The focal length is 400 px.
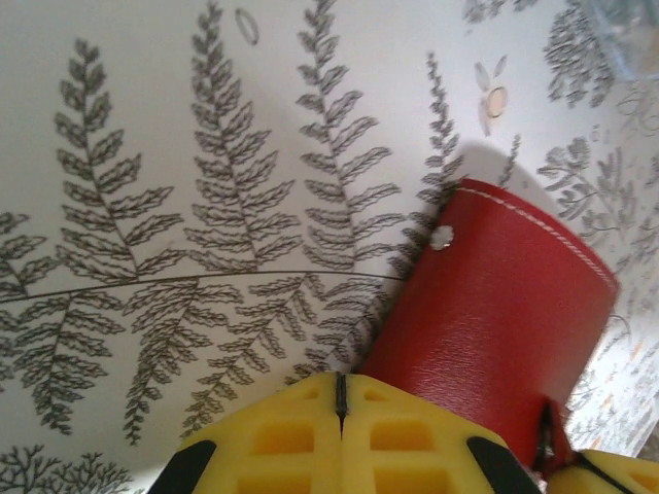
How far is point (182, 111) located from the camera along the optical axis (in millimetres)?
60

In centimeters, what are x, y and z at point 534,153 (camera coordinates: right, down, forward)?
(6.1, -2.8, 12.0)

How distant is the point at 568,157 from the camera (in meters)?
0.13

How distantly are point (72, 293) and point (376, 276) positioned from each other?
6.3 centimetres

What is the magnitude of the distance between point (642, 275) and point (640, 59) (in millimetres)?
154

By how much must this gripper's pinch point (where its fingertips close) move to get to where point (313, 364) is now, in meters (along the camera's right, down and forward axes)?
(-0.007, -0.006, 0.004)

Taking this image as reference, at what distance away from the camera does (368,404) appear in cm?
7.5

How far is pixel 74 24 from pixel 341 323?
0.07 metres

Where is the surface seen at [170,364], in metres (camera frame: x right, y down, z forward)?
(-0.031, 0.022, 0.075)

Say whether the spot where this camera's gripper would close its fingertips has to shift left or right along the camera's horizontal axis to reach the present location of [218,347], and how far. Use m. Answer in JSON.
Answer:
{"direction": "left", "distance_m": 0.025}

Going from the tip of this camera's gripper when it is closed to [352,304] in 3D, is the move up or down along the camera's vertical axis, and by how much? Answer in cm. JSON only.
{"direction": "up", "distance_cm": 2.1}

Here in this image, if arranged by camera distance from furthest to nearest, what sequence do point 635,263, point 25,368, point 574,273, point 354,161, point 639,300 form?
1. point 639,300
2. point 635,263
3. point 574,273
4. point 354,161
5. point 25,368

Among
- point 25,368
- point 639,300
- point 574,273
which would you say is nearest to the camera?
point 25,368

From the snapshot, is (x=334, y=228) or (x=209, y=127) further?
(x=334, y=228)

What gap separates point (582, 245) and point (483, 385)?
45 millimetres

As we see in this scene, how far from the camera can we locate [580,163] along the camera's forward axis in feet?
0.46

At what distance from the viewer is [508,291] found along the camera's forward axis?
9.8 cm

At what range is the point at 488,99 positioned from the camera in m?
0.10

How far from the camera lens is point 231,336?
81 millimetres

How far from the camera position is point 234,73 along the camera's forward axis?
6.2cm

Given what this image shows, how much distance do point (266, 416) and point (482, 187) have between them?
0.07m

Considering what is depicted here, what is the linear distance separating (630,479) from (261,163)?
110 millimetres

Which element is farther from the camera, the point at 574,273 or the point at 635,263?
the point at 635,263

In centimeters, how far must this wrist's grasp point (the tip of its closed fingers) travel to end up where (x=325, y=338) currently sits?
1.3

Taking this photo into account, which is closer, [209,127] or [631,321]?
[209,127]

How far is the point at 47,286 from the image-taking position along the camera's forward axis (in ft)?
0.19

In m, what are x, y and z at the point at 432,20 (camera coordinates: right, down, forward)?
(0.020, -0.046, 0.080)
